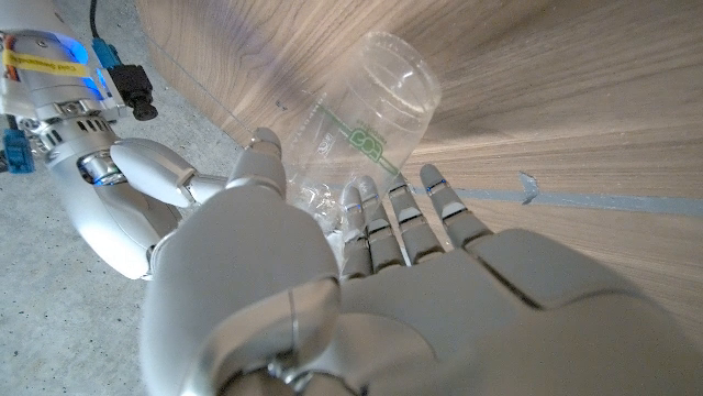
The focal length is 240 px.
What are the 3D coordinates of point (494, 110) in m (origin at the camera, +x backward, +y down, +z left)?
(-0.203, -0.072, -0.124)

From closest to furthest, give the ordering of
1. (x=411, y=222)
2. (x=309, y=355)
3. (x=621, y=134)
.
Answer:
(x=309, y=355) → (x=411, y=222) → (x=621, y=134)

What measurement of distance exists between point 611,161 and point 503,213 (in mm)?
130

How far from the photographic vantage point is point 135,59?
0.67 meters

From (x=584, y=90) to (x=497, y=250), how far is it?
0.16m

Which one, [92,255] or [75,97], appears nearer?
[75,97]

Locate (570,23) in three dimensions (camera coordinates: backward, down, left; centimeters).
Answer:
(-13.6, -9.3, -12.5)

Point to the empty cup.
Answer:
[363, 127]

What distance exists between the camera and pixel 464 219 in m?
0.11

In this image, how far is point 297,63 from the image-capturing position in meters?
0.30

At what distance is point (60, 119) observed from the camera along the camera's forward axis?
0.624 feet

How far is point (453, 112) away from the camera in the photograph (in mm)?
230

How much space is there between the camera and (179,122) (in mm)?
750

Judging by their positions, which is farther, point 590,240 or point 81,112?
point 590,240

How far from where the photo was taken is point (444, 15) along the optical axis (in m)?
0.17

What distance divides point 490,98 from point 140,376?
1.11 metres

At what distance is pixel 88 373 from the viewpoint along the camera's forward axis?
2.288ft

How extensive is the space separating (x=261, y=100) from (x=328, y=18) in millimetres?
265
